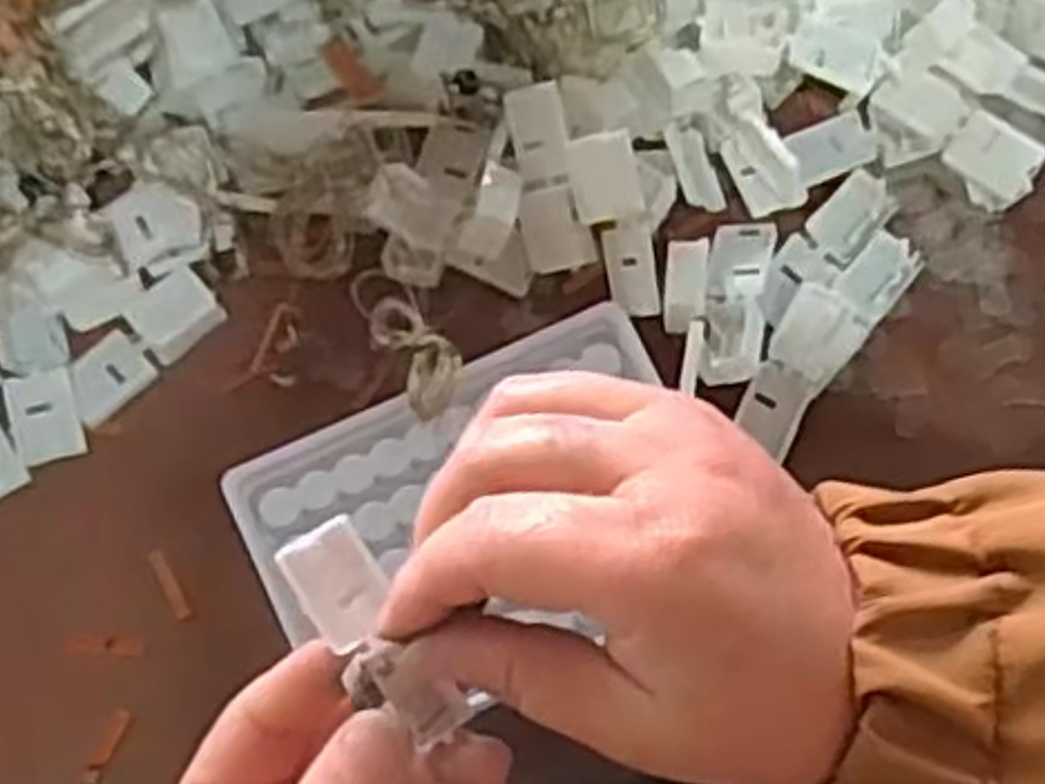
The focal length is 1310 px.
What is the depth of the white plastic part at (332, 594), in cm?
29.3
